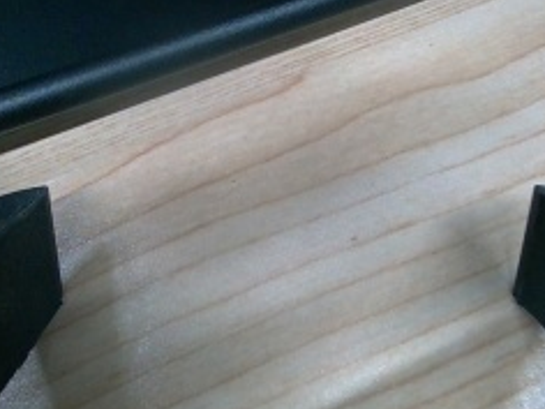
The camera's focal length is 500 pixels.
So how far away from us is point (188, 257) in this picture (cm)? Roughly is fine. ~13 centimeters
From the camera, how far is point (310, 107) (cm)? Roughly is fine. ~15 centimeters
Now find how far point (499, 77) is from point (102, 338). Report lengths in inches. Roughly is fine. ~5 inches
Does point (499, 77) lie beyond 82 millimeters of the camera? Yep
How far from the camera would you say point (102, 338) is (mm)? ~120 millimeters
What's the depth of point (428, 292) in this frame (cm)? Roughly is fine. ~13 centimeters
